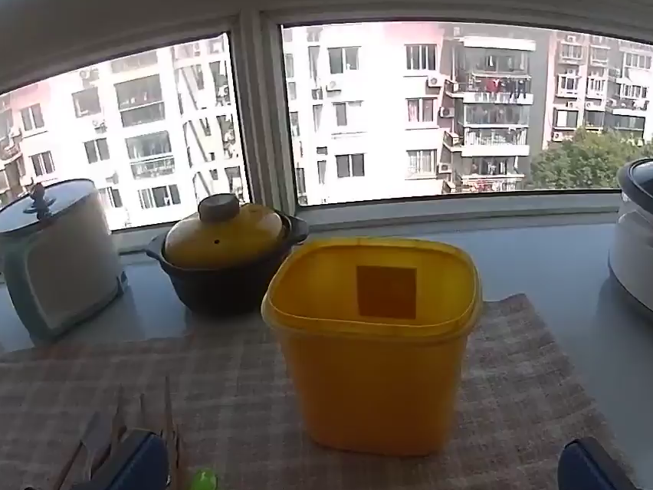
Q1. If this photo were printed as a transparency, would the yellow lid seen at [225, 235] appear on the left or right when viewed face-up?
A: left
B: right
A1. A

Q2. Someone directly in front of the camera, looking back at it, wants to face the yellow lid. Should they turn left or right?
A: right
B: left
A2. A

